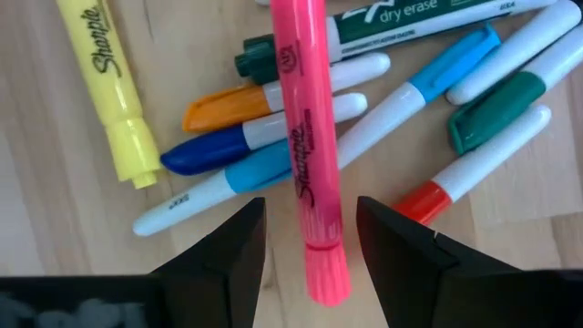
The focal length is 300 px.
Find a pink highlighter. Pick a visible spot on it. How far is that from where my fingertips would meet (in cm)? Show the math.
Where the fingertips would meet: at (318, 211), depth ≈ 10.9 cm
Pink highlighter: at (305, 173), depth ≈ 10.6 cm
Forward = object depth − fingertip depth = 10.6 − 10.9 = -0.3 cm
Right of the fingertips ≈ -0.5 cm
Down from the fingertips ≈ -1.4 cm
Total distance = √(forward² + right² + down²) = √((-0.3)² + (-0.5)² + (-1.4)²) = 1.5 cm
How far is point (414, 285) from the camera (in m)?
0.068
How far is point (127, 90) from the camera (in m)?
0.122
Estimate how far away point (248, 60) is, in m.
0.116
